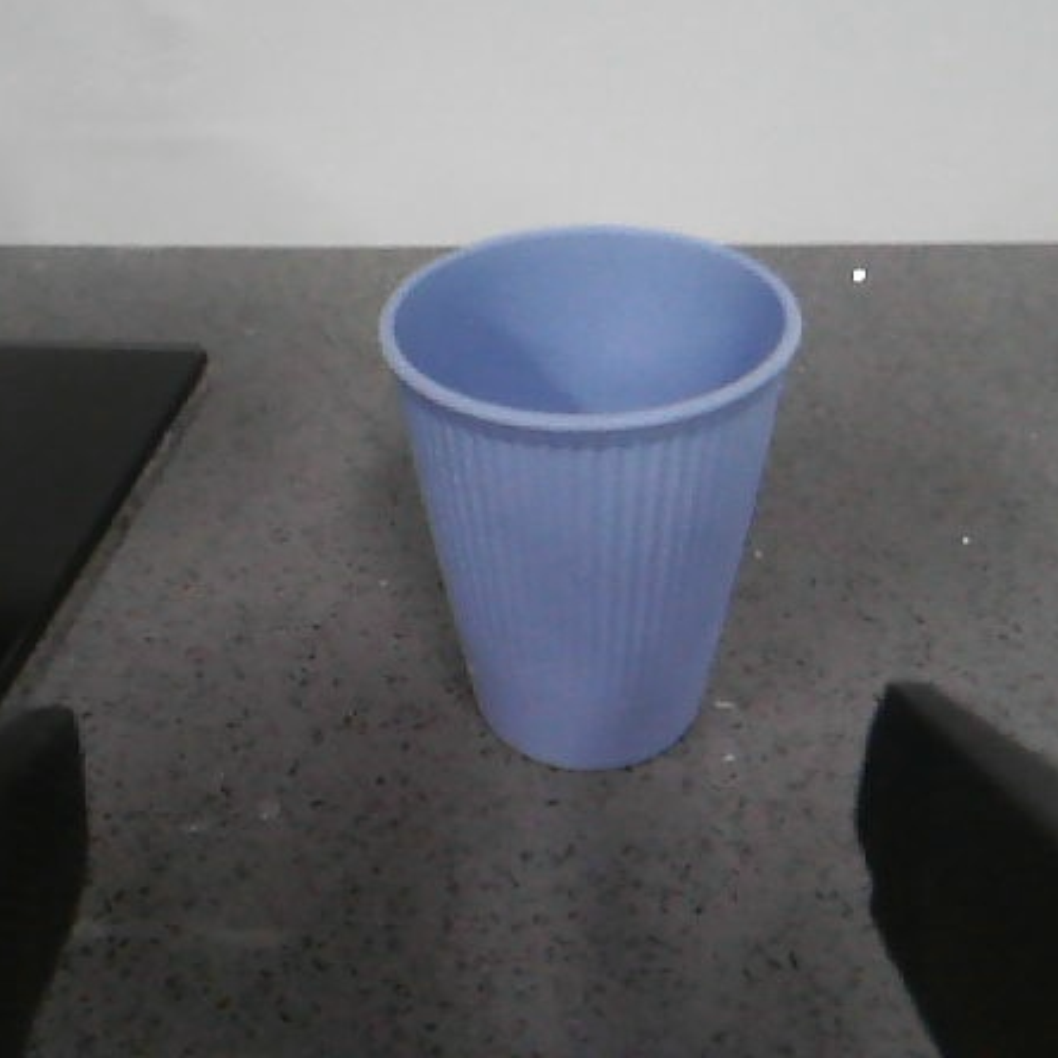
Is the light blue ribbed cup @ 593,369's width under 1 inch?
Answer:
nope
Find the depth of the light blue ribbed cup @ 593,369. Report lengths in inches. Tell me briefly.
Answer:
About 11.0 inches from the camera.
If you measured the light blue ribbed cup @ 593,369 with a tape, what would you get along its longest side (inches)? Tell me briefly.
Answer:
I'd say 4.7 inches.
